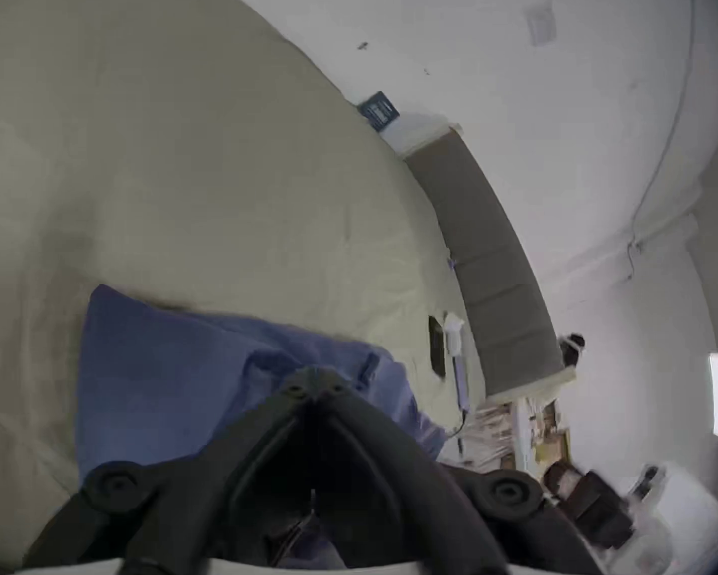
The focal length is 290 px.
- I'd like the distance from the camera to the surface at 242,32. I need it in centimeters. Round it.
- 42 cm, roughly.
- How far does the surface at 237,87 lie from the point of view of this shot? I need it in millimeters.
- It's roughly 333 mm from the lens.
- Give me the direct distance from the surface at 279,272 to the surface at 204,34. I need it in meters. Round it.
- They're about 0.44 m apart.
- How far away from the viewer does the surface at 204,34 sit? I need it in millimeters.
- I'd estimate 296 mm.
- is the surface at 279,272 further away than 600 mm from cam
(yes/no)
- no
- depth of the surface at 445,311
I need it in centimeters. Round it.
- The depth is 81 cm.
